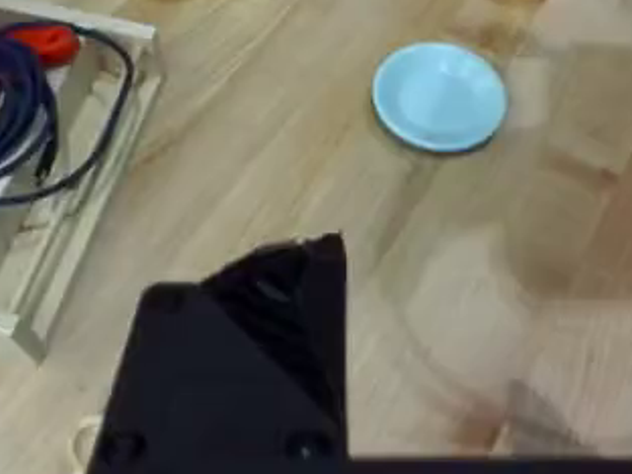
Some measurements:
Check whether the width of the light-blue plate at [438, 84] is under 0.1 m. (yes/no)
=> Yes.
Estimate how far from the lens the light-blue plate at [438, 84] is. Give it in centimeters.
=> 44.8 cm.
